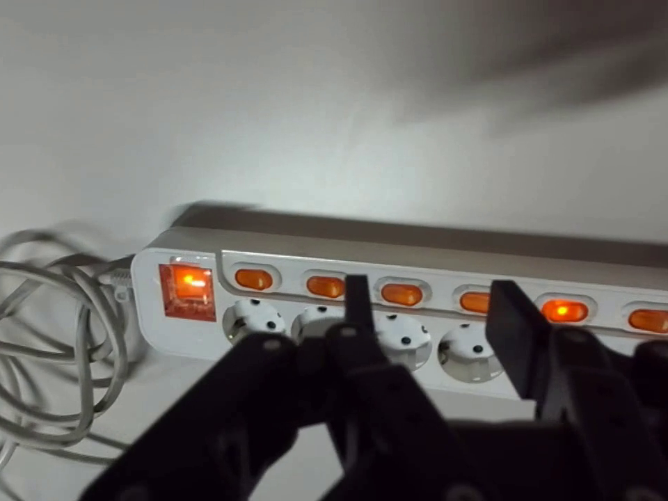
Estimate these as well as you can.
The range from the camera to the surface at (24, 145) is 329 millimetres.
The camera's distance to the surface at (422, 43) comes out to 263 millimetres.
With the surface at (562, 333) set to zero depth, the surface at (426, 40) sits at 135 millimetres.
For the surface at (582, 240) versus the surface at (93, 184), the deeper object is the surface at (93, 184).
